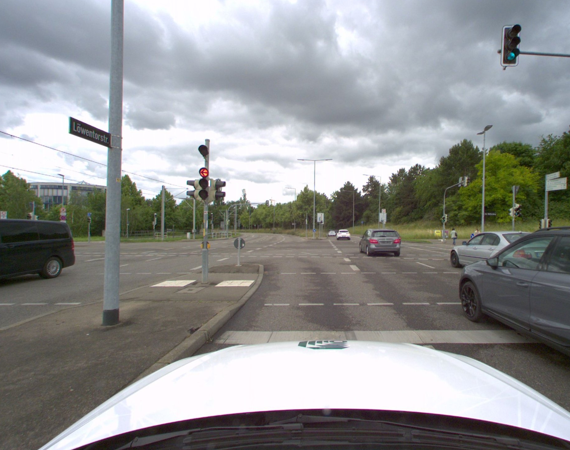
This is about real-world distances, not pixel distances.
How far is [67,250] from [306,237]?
122ft

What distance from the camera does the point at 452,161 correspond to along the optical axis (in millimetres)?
49133

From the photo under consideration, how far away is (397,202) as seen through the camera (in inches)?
2853

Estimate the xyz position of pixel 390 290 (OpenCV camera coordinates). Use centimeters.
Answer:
(257, 157, 700)

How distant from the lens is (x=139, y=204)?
6731 centimetres

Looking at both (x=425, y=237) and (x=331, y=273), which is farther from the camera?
(x=425, y=237)

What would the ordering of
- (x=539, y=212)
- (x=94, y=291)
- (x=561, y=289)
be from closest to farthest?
(x=561, y=289) → (x=94, y=291) → (x=539, y=212)

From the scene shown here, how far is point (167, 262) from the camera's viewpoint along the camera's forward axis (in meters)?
14.5

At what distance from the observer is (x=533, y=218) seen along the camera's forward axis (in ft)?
134

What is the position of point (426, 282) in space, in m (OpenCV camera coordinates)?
(3.97, 1.58, 7.96)

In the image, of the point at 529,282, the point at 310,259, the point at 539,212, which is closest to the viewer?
the point at 529,282

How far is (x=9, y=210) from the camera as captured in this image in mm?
49723

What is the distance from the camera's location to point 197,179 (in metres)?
8.36

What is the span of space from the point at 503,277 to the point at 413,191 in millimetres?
70391

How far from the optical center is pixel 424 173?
64.5m

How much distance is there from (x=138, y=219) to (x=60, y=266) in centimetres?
4871

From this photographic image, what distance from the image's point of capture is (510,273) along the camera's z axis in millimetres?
3547

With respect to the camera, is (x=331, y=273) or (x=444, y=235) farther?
(x=444, y=235)

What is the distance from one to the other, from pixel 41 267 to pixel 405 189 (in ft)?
225

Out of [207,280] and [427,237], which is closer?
[207,280]

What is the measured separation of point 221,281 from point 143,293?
1988mm

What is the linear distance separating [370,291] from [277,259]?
27.8ft

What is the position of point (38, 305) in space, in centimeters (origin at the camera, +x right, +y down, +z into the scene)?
(-491, 161, 668)
